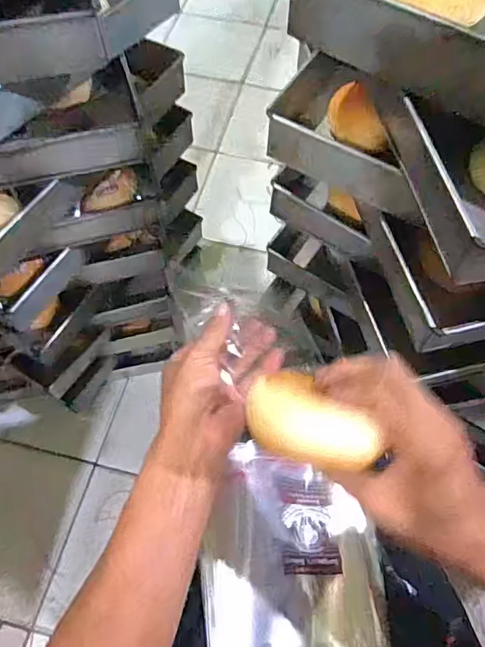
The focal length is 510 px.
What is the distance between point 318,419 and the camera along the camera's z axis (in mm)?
316

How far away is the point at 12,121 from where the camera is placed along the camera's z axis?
0.538 meters

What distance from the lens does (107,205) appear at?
70.7 centimetres

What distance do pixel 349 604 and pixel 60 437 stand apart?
752 millimetres

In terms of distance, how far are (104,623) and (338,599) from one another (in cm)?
23.3

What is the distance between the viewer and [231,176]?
4.513ft

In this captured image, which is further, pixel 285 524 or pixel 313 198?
pixel 313 198

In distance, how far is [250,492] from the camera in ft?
1.663

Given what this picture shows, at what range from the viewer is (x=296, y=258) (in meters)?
0.771

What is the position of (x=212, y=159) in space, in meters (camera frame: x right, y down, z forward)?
(-0.082, -0.458, 1.416)

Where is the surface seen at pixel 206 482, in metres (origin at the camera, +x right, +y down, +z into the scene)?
(-0.028, 0.125, 0.398)

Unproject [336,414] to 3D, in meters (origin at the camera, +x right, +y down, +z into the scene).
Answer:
(0.058, 0.056, 0.311)

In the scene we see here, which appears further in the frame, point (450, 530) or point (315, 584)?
point (315, 584)

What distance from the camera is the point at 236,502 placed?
494 mm

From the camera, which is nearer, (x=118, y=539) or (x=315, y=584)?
(x=118, y=539)

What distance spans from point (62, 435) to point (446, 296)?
0.834 meters

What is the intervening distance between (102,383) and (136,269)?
30.6cm

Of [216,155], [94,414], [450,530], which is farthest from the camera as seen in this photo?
[216,155]

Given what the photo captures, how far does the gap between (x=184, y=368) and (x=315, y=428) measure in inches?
5.67

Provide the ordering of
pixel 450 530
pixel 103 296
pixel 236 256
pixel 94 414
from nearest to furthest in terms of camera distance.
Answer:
pixel 450 530 < pixel 103 296 < pixel 94 414 < pixel 236 256

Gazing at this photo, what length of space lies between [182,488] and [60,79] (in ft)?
1.545

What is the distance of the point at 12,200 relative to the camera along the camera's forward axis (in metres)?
0.609

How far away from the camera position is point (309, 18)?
0.419m
